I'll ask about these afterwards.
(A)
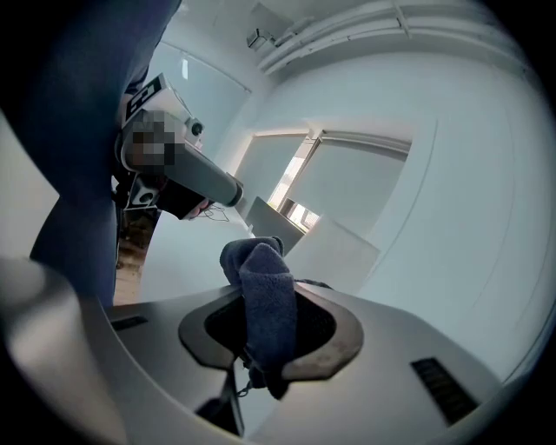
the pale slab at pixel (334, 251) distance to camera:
7 inches
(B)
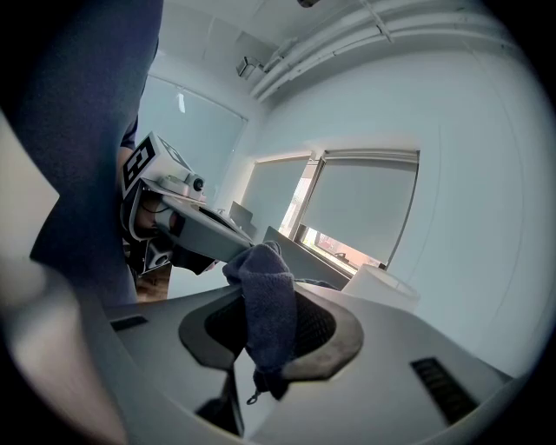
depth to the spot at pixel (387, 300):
5 inches
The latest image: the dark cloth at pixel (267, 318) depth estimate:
3 inches
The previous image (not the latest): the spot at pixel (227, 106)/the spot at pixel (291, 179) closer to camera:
the spot at pixel (291, 179)
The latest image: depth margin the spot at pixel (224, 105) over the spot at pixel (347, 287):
56 inches
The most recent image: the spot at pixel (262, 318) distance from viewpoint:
3 inches
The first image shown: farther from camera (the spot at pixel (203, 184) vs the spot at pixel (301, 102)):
the spot at pixel (301, 102)
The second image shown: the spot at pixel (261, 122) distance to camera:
77 inches
